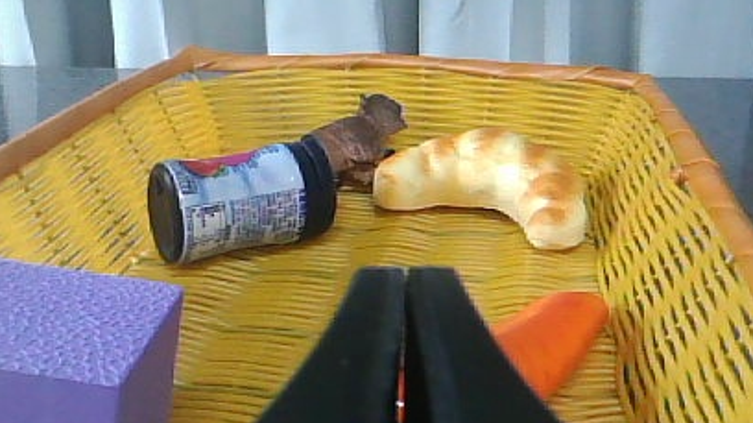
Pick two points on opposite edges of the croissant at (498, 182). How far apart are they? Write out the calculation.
Physical size ≈ 10.4 cm
Endpoints: (393, 155), (584, 205)
Apparent size = √((584 − 393)² + (205 − 155)²) = 197 px
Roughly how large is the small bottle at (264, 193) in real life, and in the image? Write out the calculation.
Physical size ≈ 8.5 cm
Endpoints: (151, 216), (335, 180)
Apparent size = √((335 − 151)² + (216 − 180)²) = 187 px
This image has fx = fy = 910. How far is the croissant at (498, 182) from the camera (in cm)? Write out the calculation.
Depth = focal length × physical size / apparent size = 910 × 10.4 / 197 = 48.0 cm
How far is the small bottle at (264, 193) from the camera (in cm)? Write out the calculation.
Depth = focal length × physical size / apparent size = 910 × 8.5 / 187 = 41.4 cm
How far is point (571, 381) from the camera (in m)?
0.334
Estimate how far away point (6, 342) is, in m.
0.240
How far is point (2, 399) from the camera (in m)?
0.230
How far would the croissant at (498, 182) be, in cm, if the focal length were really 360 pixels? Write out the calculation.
Depth = focal length × physical size / apparent size = 360 × 10.4 / 197 = 19.0 cm
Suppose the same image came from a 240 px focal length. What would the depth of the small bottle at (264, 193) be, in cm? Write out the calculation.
Depth = focal length × physical size / apparent size = 240 × 8.5 / 187 = 10.9 cm
